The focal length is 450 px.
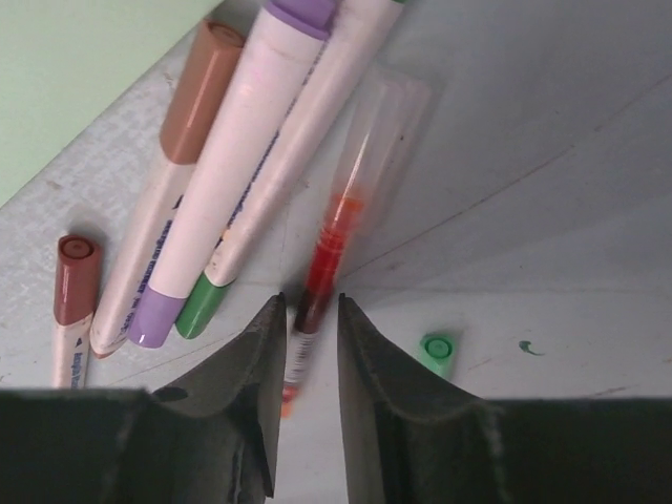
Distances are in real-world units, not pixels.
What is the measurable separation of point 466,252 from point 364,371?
6.4cm

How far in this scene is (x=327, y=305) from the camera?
0.148m

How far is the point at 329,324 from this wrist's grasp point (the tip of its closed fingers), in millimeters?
14

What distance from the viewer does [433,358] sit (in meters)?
0.156

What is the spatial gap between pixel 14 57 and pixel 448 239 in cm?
11.8

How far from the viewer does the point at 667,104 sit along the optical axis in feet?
0.346

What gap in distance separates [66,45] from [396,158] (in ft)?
0.261

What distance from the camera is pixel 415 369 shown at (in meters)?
0.087

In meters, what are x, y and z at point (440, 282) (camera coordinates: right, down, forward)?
(0.033, 0.010, 0.144)

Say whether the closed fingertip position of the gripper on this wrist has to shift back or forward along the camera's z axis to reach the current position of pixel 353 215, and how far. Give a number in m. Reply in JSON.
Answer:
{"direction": "back", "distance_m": 0.023}

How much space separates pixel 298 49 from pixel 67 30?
2.06 inches

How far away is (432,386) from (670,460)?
0.047m

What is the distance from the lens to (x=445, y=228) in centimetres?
13.0

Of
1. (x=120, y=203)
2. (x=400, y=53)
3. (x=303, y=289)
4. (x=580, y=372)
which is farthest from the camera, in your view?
(x=580, y=372)

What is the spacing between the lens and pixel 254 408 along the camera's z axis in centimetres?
6.8

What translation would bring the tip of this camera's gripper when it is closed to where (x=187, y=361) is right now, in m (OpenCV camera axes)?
(-0.050, 0.026, 0.026)

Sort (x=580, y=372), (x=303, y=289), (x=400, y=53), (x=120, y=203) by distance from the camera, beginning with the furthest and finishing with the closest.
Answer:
1. (x=580, y=372)
2. (x=303, y=289)
3. (x=120, y=203)
4. (x=400, y=53)

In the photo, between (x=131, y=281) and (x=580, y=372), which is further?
(x=580, y=372)

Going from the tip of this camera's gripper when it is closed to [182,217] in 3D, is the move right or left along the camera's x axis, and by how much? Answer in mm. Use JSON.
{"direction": "left", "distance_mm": 30}

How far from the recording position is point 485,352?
0.550ft

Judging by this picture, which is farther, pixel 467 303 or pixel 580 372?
pixel 580 372

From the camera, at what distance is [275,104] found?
91 mm

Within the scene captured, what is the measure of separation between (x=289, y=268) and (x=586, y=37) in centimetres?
9.5

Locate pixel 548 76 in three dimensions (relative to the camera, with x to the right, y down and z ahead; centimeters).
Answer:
(4.7, -3.9, 10.2)

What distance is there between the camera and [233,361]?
8.9 cm

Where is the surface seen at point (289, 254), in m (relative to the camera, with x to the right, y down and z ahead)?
(-0.014, 0.001, 0.137)
